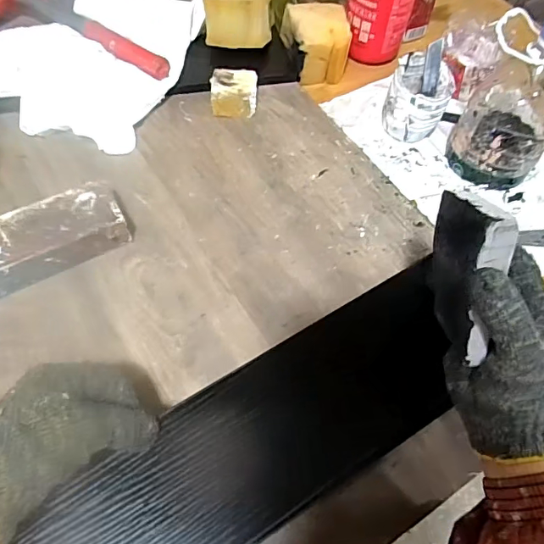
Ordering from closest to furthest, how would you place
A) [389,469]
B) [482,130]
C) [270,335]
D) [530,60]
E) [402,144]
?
1. [389,469]
2. [270,335]
3. [530,60]
4. [482,130]
5. [402,144]

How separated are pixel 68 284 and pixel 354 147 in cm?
35.2

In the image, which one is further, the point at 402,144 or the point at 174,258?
the point at 402,144

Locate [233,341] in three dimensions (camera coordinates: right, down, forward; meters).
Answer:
(-0.034, 0.061, 0.425)

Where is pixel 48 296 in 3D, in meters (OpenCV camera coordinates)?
(-0.201, 0.022, 0.431)

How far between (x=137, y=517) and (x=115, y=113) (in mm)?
429

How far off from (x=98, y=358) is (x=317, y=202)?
0.269 m

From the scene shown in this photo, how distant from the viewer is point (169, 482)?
30.4cm

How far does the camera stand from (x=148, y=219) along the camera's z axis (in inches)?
19.10

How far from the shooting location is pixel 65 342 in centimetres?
40.5

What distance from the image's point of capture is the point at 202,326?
430 millimetres

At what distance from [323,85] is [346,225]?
247 millimetres

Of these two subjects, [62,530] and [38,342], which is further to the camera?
[38,342]

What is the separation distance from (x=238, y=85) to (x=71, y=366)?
38.3cm

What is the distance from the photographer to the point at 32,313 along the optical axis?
42.1cm

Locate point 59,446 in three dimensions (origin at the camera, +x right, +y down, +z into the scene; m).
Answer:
(-0.115, 0.094, 0.258)

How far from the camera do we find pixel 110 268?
1.482ft

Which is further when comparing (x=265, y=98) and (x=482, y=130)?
(x=265, y=98)

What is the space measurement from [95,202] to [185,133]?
16.1 cm

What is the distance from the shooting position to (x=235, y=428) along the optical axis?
0.327 m

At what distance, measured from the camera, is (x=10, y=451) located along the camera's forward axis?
9.59 inches

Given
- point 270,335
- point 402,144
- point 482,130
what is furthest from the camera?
point 402,144

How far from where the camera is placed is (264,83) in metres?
0.628
